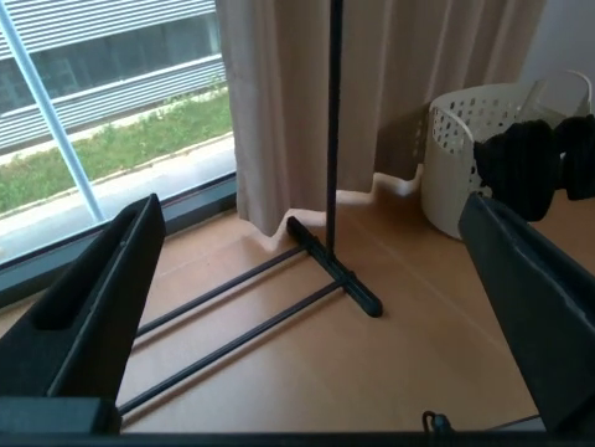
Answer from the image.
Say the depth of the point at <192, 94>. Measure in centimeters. 129.3 centimeters
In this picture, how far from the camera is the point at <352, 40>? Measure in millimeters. 1021 millimeters
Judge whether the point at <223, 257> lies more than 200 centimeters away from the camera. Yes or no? No
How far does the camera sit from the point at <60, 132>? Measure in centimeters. 112.2 centimeters
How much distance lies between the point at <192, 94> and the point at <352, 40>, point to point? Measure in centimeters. 55.1 centimeters
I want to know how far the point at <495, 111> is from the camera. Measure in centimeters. 128.4 centimeters
